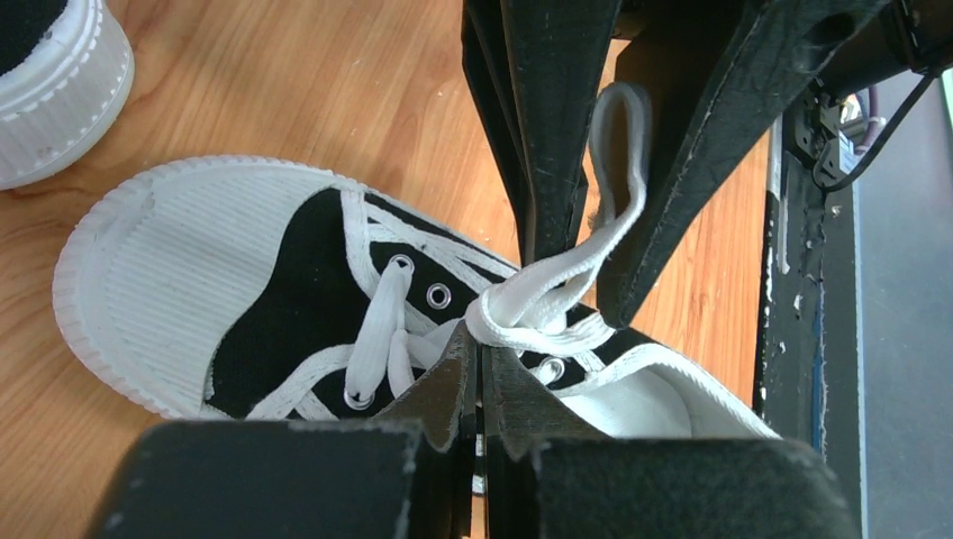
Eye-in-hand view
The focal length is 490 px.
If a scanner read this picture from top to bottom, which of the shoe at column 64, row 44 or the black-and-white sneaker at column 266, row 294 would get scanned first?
the shoe

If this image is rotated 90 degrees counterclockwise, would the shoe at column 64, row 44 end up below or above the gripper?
below

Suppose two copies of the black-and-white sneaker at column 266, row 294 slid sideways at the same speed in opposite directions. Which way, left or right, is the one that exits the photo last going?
right

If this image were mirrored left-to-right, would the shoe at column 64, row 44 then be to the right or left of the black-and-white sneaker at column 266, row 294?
right

